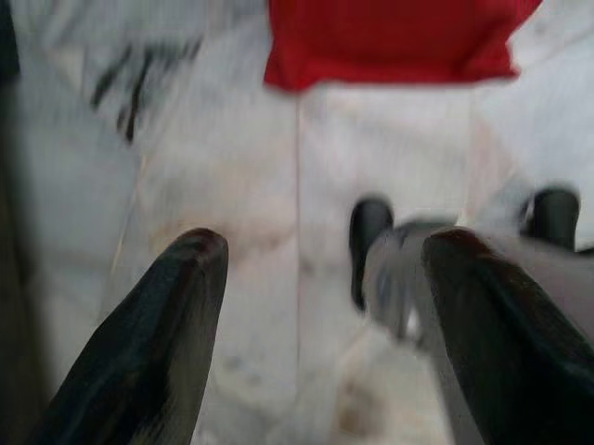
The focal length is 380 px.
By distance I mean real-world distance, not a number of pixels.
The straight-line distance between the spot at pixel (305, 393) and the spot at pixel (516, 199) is 490 millimetres.
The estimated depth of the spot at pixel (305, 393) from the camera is 684 millimetres.
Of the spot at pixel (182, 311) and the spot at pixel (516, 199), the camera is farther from the spot at pixel (516, 199).
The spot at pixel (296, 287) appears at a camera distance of 650 millimetres.
